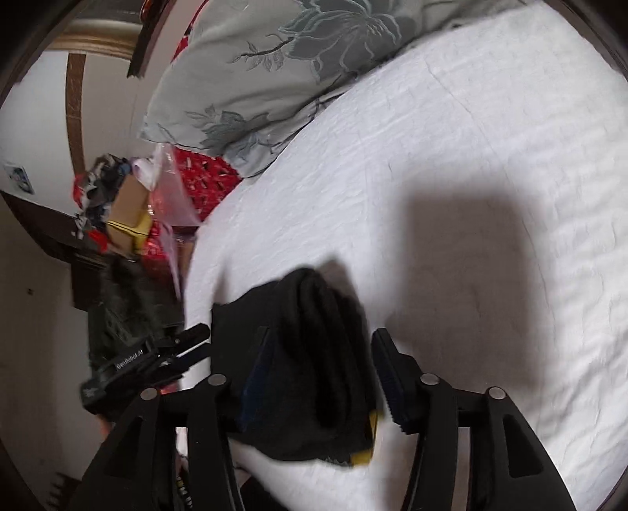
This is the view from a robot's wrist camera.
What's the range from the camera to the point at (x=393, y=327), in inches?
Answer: 5.3 in
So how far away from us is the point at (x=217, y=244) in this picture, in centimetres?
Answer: 48.1 cm
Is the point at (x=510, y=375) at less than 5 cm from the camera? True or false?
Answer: False
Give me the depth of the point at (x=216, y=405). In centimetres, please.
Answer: 6.2 cm
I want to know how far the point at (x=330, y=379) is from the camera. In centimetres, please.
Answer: 12.5 cm
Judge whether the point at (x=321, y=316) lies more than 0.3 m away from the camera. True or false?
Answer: False
